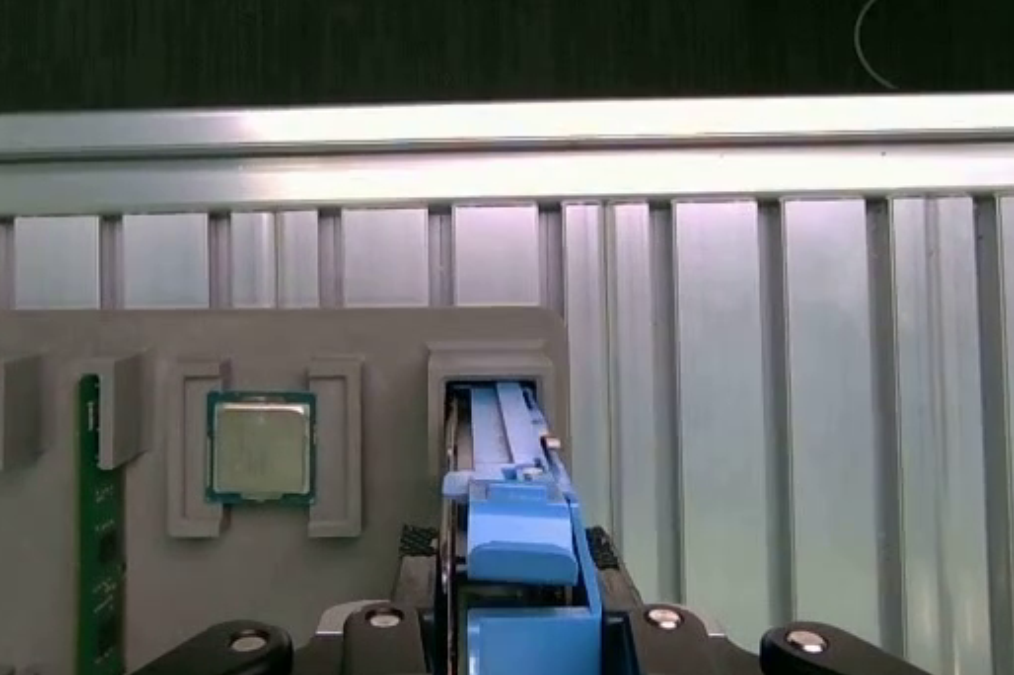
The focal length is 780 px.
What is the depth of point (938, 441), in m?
0.281
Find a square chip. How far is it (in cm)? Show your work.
Location: (259, 433)
Edges: (259, 499), (262, 392)
Apparent size = √((262 - 259)² + (499 - 392)²) = 107 px
True size ≈ 3.5 cm
Depth = focal length × true size / apparent size = 780 × 3.5 / 107 = 25.5 cm
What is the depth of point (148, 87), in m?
1.088
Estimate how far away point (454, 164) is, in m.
0.284
